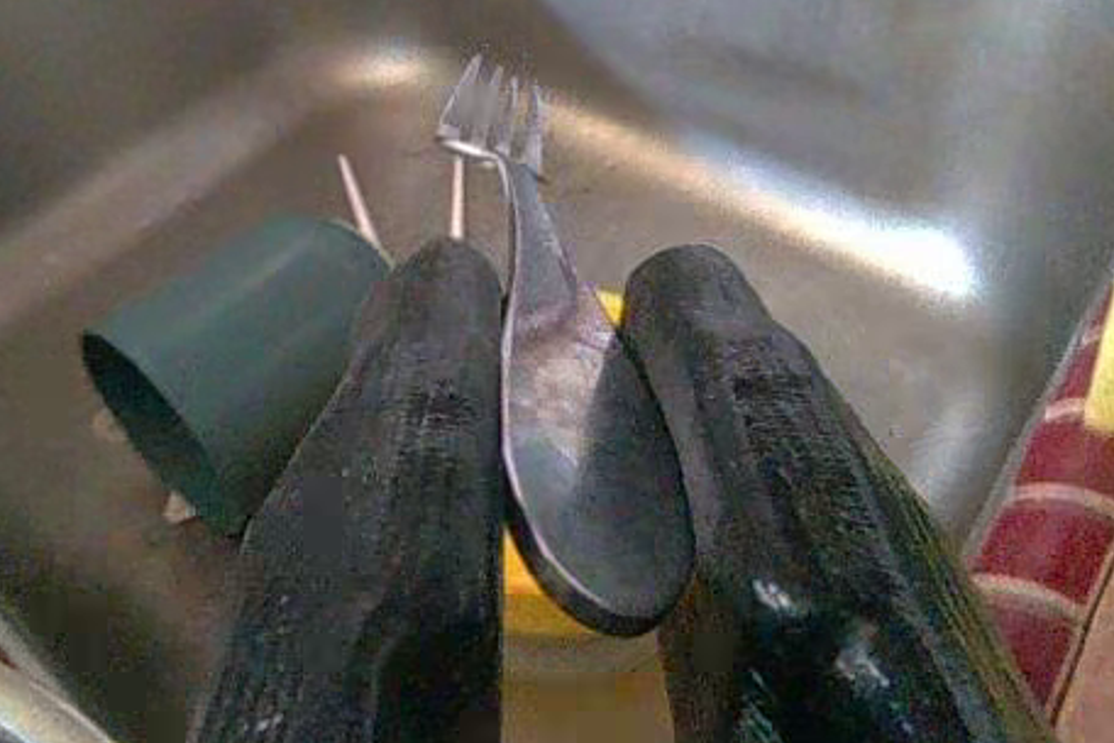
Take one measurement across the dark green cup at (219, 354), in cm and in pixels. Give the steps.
True size ≈ 9.9 cm
Opposite edges: (144, 456), (320, 221)
Size in pixels = √((320 - 144)² + (456 - 221)²) = 294 px
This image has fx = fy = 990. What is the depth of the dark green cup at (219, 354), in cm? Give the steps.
Distance from the camera = focal length · true size / size in pixels = 990 · 9.9 / 294 = 33.3 cm
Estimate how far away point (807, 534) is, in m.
0.061
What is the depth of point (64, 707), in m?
0.110
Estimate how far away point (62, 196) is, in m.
0.424
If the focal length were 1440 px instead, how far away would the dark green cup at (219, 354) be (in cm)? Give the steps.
Distance from the camera = focal length · true size / size in pixels = 1440 · 9.9 / 294 = 48.5 cm
